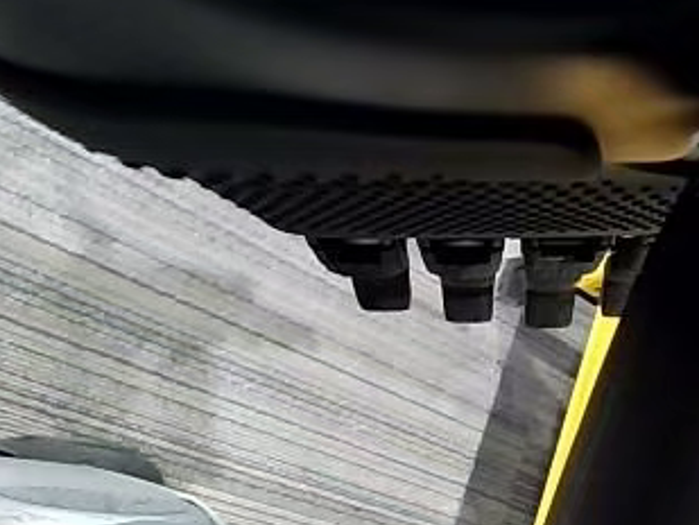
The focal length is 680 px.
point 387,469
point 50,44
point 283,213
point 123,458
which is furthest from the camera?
point 387,469

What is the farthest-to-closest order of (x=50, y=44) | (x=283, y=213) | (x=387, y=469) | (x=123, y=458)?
(x=387, y=469) > (x=123, y=458) > (x=283, y=213) > (x=50, y=44)

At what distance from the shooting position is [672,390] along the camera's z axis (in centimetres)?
7.5

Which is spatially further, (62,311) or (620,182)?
(62,311)

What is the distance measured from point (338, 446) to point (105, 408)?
0.192 metres

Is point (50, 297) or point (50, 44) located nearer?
point (50, 44)

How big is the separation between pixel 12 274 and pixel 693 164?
574 mm

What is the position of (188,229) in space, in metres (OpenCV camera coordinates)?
(-0.125, -0.023, 0.623)

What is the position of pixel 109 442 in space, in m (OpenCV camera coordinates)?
(-0.180, 0.141, 0.574)

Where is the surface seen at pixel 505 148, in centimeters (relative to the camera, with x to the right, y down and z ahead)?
(1.4, -1.0, 6.3)

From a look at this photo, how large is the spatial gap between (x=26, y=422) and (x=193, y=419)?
112mm

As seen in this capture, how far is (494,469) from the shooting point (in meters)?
0.708

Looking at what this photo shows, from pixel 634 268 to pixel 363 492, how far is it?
0.565 m

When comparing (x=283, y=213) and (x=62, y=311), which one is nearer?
(x=283, y=213)

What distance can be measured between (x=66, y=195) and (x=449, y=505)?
43.0 cm

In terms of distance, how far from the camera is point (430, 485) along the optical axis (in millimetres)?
676

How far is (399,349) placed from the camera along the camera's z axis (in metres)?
0.683

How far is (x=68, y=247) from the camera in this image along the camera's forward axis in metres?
0.587

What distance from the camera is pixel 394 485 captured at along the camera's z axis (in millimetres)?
661

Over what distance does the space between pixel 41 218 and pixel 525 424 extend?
482 mm

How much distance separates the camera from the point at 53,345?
1.876 feet

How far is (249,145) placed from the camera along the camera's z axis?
6.9 cm

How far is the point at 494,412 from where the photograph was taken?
2.353 ft
